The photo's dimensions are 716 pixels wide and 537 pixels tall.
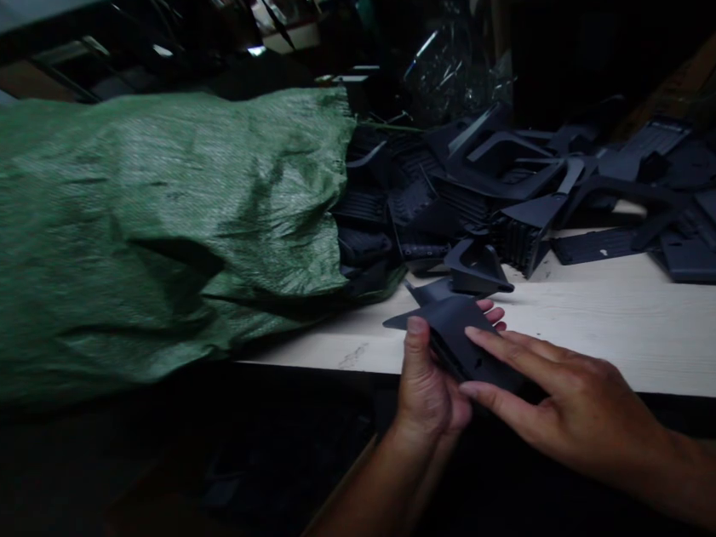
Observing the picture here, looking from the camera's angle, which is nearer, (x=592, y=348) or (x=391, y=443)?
(x=391, y=443)

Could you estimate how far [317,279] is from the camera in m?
0.35

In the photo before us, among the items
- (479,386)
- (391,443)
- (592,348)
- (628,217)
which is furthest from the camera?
(628,217)

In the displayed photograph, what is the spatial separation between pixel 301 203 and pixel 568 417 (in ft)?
1.23

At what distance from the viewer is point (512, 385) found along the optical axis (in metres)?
0.20

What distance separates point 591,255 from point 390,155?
37.7 cm

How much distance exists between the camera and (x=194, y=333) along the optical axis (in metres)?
0.47

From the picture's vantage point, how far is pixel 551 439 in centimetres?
14.0

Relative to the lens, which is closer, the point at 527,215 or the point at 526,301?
the point at 527,215

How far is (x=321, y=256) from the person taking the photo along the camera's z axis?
0.37 m

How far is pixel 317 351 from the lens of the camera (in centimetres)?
45.4

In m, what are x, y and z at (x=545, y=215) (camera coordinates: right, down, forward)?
(0.213, -0.085, 0.272)

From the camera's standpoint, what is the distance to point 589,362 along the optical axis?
0.491 ft

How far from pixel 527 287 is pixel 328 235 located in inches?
11.93

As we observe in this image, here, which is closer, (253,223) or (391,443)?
(391,443)

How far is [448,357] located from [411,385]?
4.2cm

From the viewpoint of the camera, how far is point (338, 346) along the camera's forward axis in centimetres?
44.1

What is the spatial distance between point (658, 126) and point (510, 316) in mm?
476

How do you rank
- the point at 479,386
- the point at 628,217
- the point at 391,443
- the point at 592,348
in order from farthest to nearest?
the point at 628,217 → the point at 592,348 → the point at 391,443 → the point at 479,386

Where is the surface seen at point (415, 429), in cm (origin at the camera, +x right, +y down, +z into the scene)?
(4.4, 17.3, 20.7)

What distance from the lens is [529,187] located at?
1.126 ft

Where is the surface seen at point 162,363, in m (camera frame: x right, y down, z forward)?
(-0.252, 0.174, 0.459)

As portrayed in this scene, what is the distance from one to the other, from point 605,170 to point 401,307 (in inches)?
18.09
